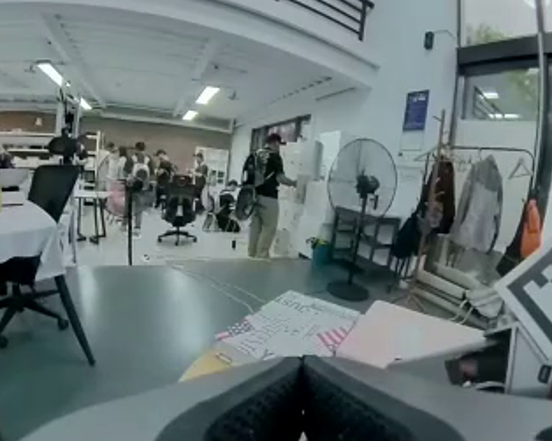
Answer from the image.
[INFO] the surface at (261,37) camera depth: 240.4 cm
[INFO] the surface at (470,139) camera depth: 226.3 cm
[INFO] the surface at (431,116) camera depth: 235.3 cm
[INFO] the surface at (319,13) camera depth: 278.8 cm
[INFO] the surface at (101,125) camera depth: 523.9 cm
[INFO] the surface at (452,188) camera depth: 203.4 cm
